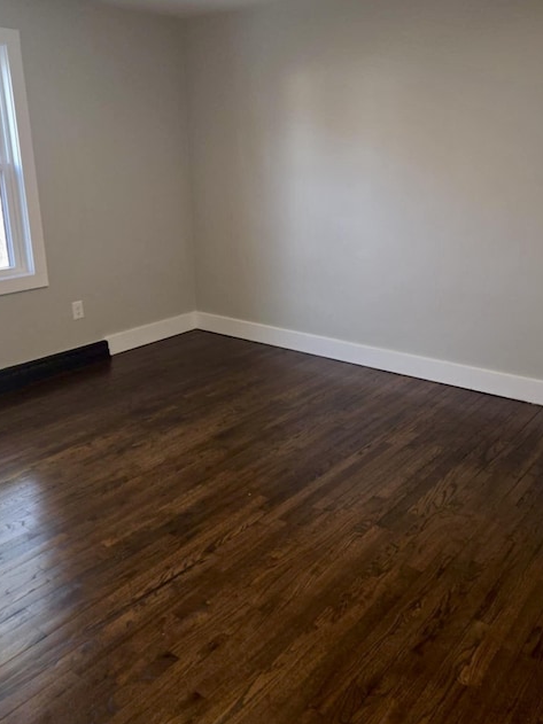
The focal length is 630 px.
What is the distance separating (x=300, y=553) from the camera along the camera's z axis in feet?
7.56

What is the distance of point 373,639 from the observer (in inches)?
75.1

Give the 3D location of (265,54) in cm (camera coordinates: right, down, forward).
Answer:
(-4, -203, 406)

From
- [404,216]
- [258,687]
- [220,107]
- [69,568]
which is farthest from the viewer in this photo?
[220,107]

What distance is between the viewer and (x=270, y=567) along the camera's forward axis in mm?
2240

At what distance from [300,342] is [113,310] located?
4.39 ft

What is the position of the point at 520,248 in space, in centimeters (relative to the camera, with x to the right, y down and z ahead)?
(135, -62, 335)

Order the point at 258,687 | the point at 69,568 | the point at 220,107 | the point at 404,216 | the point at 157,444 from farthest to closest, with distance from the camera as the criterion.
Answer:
the point at 220,107
the point at 404,216
the point at 157,444
the point at 69,568
the point at 258,687

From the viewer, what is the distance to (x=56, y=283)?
411cm

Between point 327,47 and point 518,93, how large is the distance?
1240 mm

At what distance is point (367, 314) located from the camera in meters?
4.10

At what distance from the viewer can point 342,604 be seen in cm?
205

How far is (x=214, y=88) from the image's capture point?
14.5 feet

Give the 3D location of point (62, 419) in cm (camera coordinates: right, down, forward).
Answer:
(-113, 31, 350)

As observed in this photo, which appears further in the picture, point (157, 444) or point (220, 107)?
point (220, 107)

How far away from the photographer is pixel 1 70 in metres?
3.59

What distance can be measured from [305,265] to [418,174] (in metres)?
1.03

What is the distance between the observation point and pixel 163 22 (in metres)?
4.30

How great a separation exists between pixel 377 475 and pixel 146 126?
118 inches

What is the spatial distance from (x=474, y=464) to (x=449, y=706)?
1.37m

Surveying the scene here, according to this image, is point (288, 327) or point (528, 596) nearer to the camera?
point (528, 596)

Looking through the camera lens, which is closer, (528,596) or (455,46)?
(528,596)

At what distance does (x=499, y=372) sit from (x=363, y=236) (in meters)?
1.18
